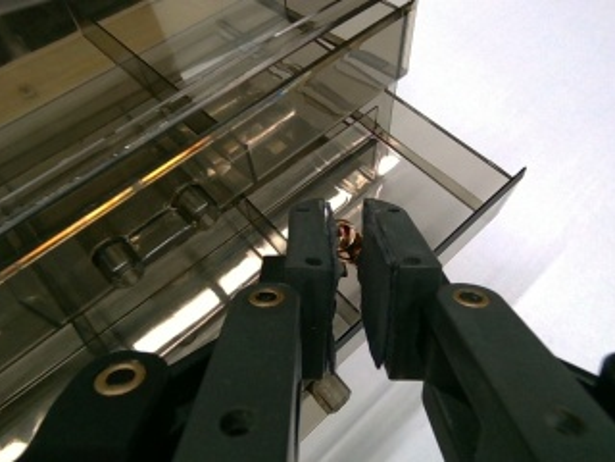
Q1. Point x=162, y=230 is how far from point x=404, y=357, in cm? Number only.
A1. 7.2

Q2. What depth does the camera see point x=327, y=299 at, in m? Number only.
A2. 0.081

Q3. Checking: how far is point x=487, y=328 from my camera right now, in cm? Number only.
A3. 6.5

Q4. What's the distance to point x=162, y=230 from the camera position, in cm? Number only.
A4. 11.5

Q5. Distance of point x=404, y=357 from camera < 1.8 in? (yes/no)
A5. no

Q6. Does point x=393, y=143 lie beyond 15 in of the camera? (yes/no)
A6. no

